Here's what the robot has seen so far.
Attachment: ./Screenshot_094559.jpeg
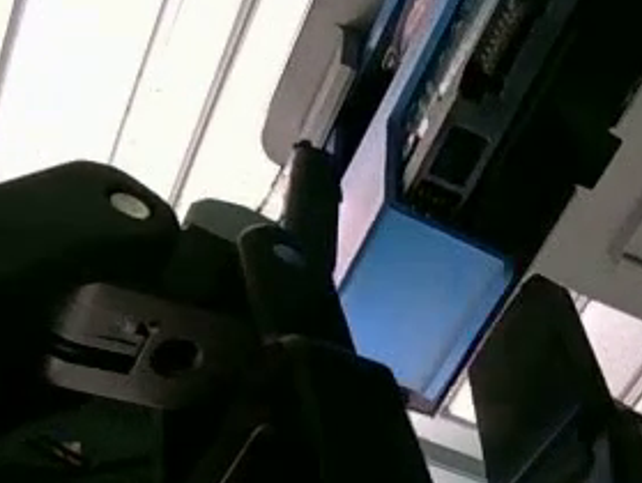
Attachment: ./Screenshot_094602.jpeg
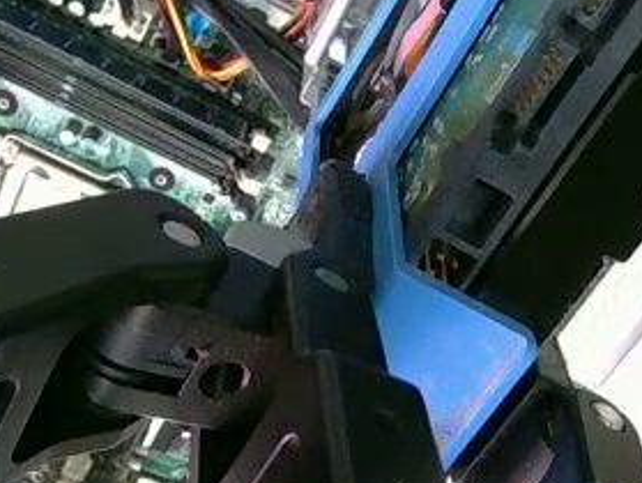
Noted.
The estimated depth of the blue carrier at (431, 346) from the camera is 12.9 centimetres.
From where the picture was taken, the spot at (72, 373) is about 10.5 centimetres away.
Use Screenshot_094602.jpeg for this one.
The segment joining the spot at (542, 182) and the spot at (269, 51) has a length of 21.4 centimetres.
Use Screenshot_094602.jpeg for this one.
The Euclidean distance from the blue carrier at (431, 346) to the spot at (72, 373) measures 5.0 centimetres.
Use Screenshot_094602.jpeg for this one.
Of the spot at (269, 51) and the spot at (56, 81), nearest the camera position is the spot at (269, 51).
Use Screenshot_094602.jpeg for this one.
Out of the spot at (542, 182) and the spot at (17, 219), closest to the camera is the spot at (17, 219).
